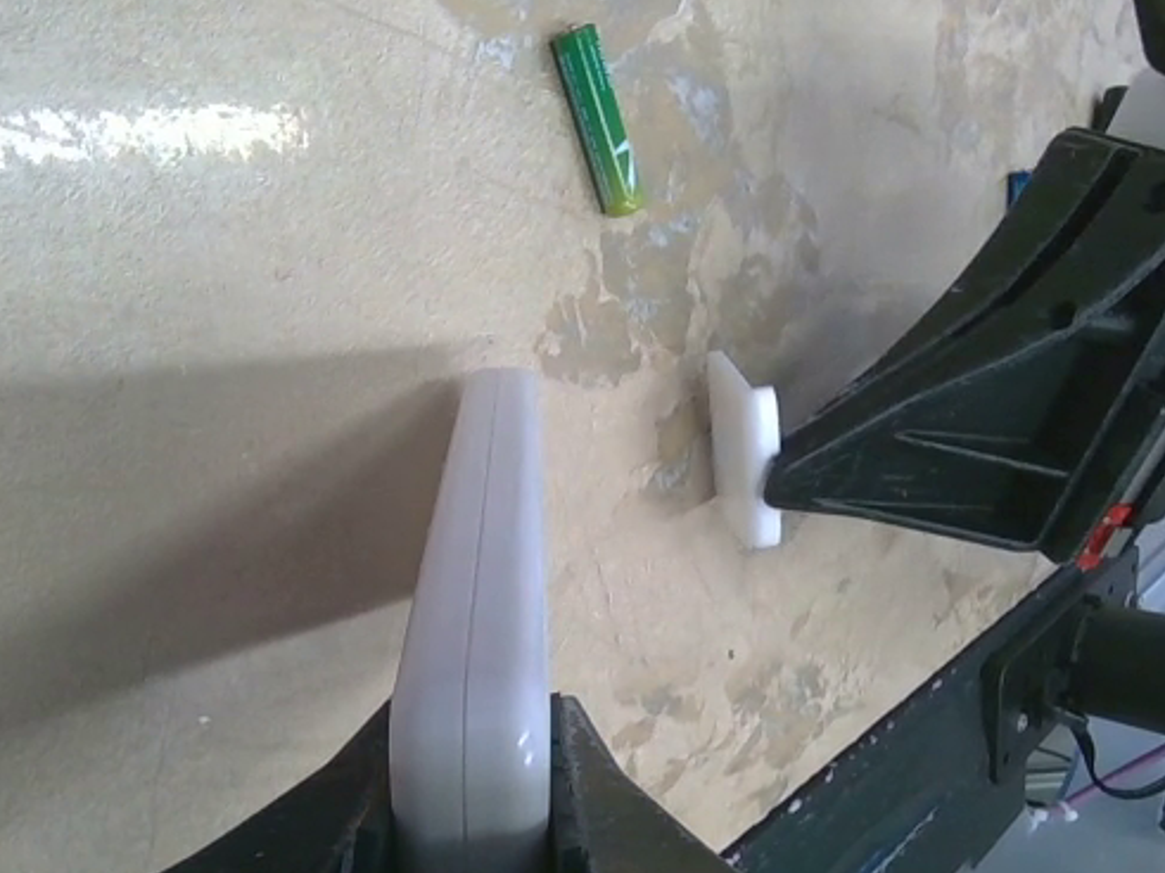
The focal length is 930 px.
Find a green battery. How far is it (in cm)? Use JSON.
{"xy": [580, 53], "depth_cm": 21.1}
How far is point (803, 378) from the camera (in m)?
0.307
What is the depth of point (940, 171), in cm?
34.5
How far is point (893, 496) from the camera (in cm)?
25.0
